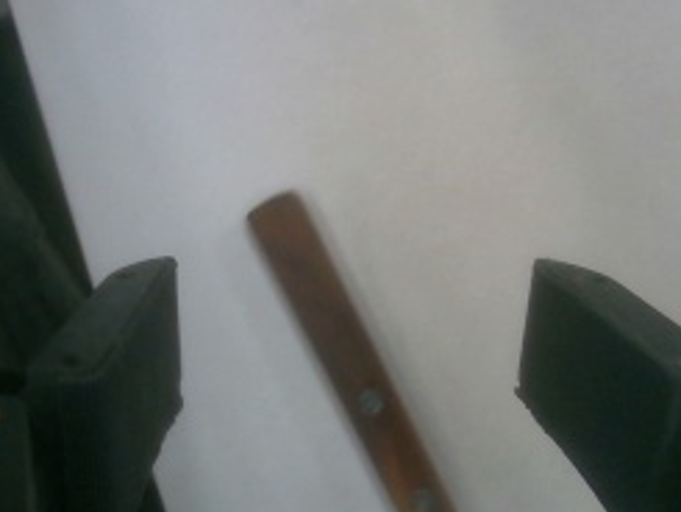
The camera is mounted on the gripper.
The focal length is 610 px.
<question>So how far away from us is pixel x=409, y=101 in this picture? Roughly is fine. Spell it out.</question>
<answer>Eighteen centimetres</answer>
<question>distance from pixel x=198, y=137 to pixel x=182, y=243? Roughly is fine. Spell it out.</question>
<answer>Three centimetres</answer>
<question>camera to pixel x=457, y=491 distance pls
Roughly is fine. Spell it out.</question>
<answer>Sixteen centimetres</answer>
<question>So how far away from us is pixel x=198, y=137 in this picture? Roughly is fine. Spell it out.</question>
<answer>Eighteen centimetres</answer>
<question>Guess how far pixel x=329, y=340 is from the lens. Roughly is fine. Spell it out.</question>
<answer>Seventeen centimetres</answer>
